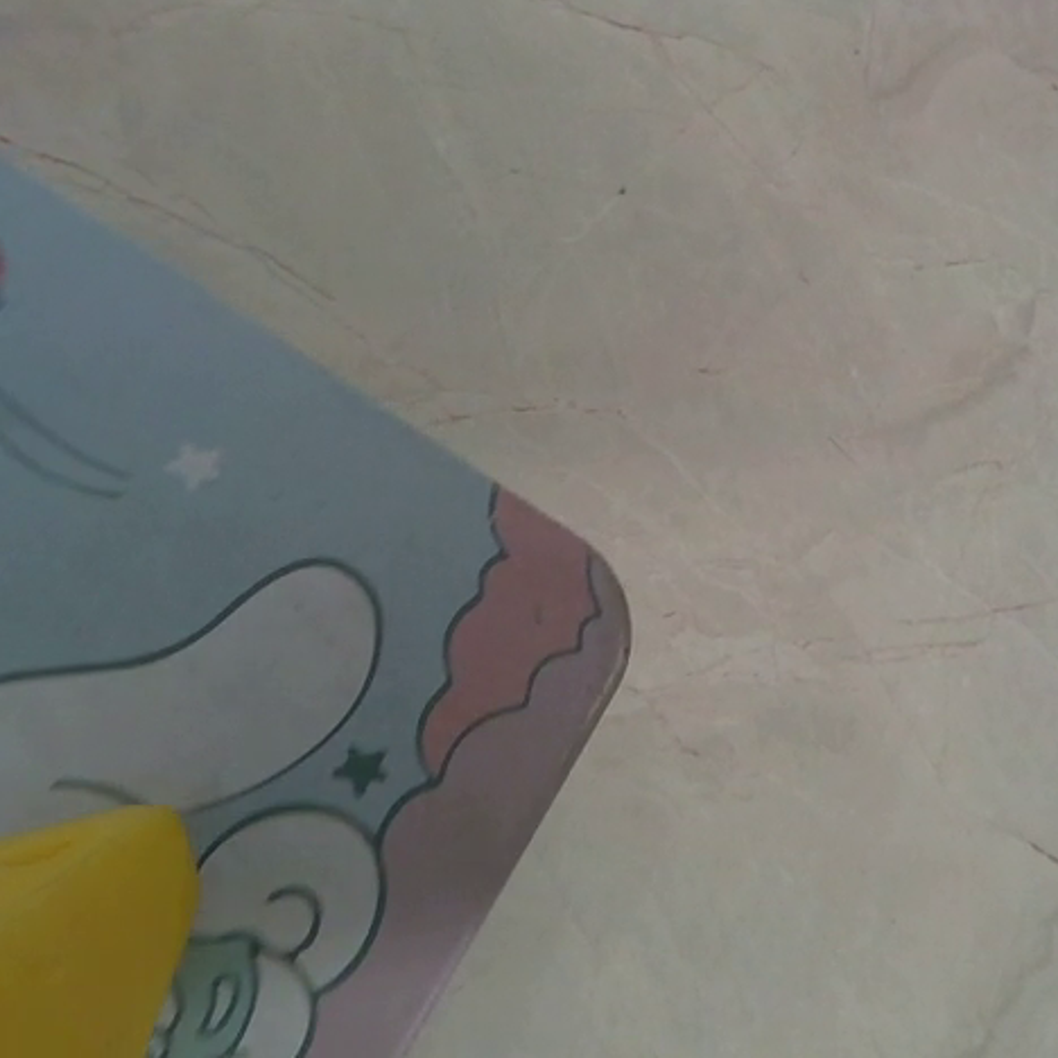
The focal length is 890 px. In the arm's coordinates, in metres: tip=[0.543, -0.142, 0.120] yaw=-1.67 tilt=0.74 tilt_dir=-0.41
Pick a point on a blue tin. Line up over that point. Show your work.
Blue tin: at (191, 652)
Where the gripper would land: (510, 796)
Offset right in the image ~ -0.048 m
Offset up in the image ~ 0.021 m
Image right, in the arm's axes = (cos(yaw), sin(yaw)) = (cos(-1.67), sin(-1.67)) = (-0.099, -0.995)
Image up, in the arm's axes = (-sin(yaw), cos(yaw)) = (0.995, -0.099)
Move = offset right * image right + offset up * image up = -0.048 * (-0.099, -0.995) + 0.021 * (0.995, -0.099) = (0.026, 0.046) m
New position = tip + move = (0.543, -0.142) + (0.026, 0.046) = (0.569, -0.096) m
Length of the move = sqrt(0.026**2 + 0.046**2) = 0.053 m
Lined up before moving (within 0.02 m)? 0.053 >= 0.02, so no
